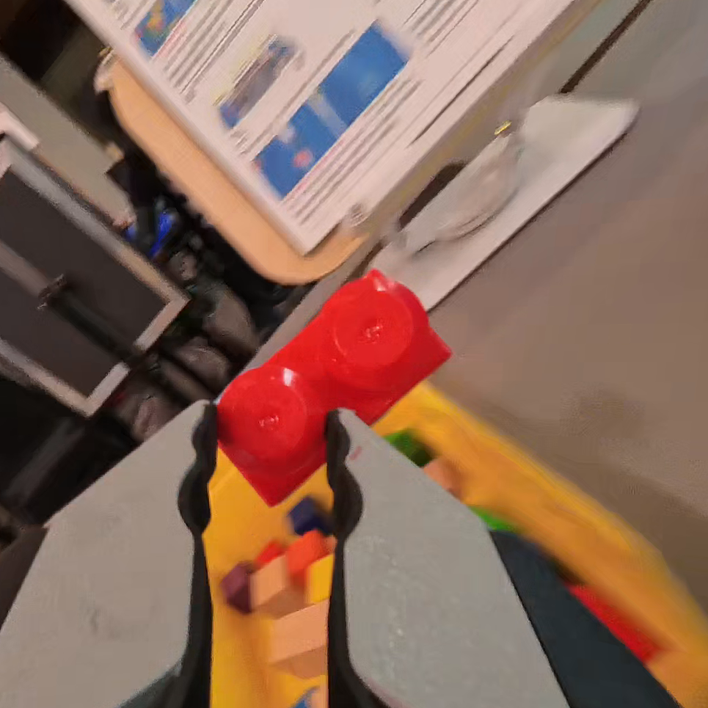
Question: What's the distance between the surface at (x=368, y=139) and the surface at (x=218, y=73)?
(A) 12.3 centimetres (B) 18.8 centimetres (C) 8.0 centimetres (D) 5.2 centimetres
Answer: A

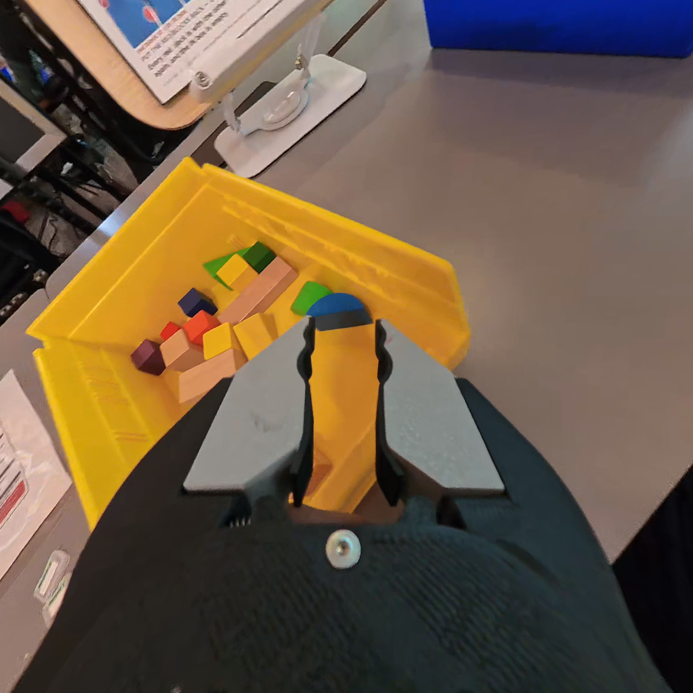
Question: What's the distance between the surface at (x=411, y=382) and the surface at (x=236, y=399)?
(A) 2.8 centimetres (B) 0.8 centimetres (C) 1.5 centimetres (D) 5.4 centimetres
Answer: D

